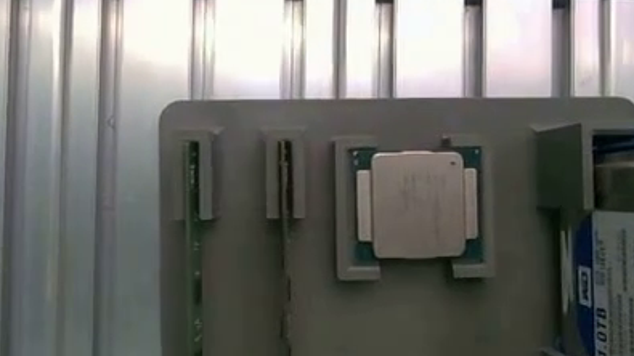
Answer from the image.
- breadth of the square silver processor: 37 mm.
